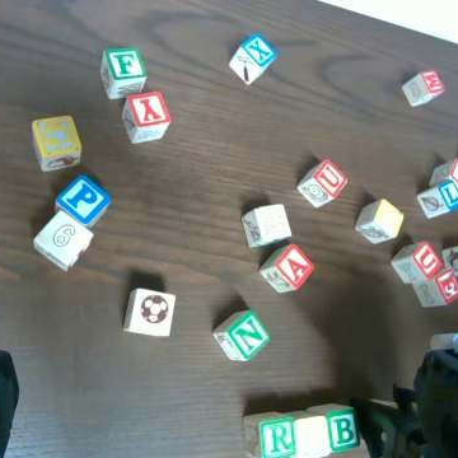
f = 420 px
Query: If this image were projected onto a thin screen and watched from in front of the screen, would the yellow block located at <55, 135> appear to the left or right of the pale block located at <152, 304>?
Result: Left
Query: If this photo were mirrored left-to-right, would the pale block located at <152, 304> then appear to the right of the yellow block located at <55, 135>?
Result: No
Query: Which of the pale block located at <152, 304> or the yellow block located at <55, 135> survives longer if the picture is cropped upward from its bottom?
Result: The yellow block
